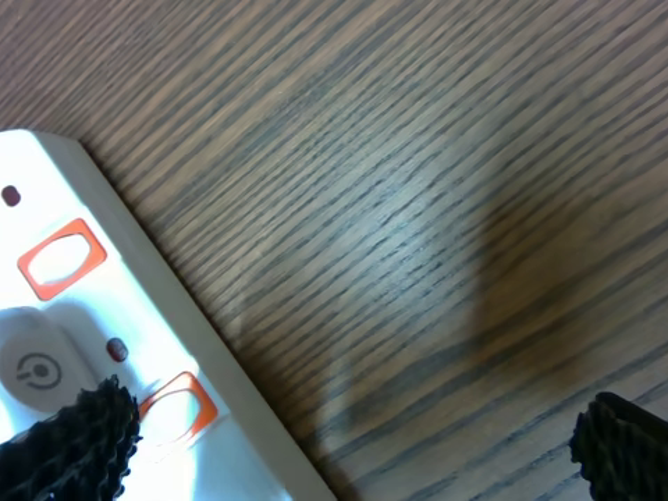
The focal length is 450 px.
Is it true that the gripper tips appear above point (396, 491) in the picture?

Yes.

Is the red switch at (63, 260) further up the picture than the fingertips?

Yes.

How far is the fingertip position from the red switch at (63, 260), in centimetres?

About 9.8 cm from the red switch at (63, 260).

